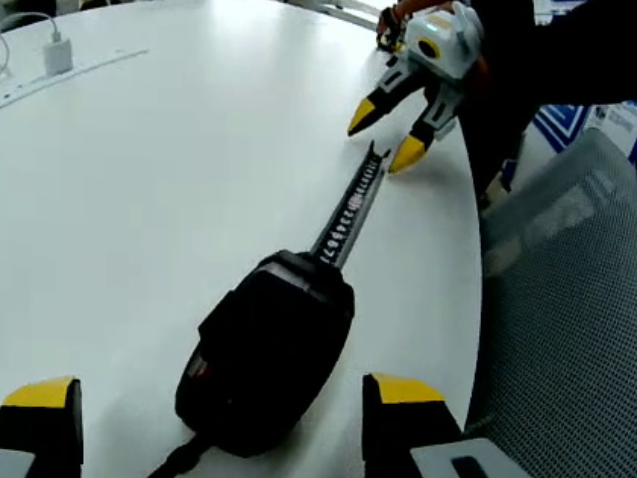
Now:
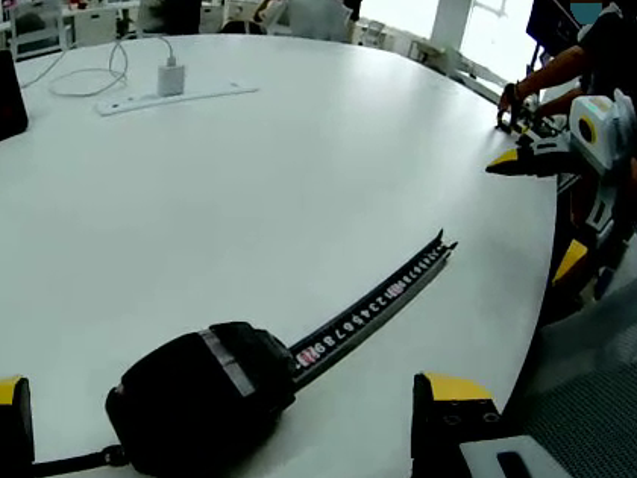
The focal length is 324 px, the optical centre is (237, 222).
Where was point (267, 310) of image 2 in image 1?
[252, 249]
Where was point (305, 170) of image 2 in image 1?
[224, 114]
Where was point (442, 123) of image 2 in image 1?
[327, 54]
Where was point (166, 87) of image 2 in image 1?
[53, 66]
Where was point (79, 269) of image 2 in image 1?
[38, 273]
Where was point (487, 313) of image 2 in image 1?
[433, 206]
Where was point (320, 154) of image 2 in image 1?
[231, 97]
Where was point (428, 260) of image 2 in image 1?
[370, 170]
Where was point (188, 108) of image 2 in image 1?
[80, 82]
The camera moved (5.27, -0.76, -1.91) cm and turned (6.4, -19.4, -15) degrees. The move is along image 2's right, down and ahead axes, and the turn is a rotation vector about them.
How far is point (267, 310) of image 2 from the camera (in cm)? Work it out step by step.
In image 1: (252, 249)
Lens distortion: small
With the camera's turn undone = (252, 249) rotated by (-6.4, 19.4, 15) degrees = (355, 308)
Shift in x = 355 - 267 = 88 px
Pixels from centre = 355 - 237 = 118 px
Depth = (focal length · move right - pixels from centre · move ahead) / shift = (324 · 5.27 - 118 · (-1.91)) / 88 = (1707.48 - (-225.38)) / 88 = 1932.86 / 88 = 22.0 cm
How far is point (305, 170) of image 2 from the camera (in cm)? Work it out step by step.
In image 1: (224, 114)
Lens distortion: small
With the camera's turn undone = (224, 114) rotated by (-6.4, 19.4, 15) degrees = (359, 163)
Shift in x = 359 - 305 = 54 px
Pixels from centre = 359 - 237 = 122 px
Depth = (focal length · move right - pixels from centre · move ahead) / shift = (324 · 5.27 - 122 · (-1.91)) / 54 = (1707.48 - (-233.02)) / 54 = 1940.5 / 54 = 35.9 cm
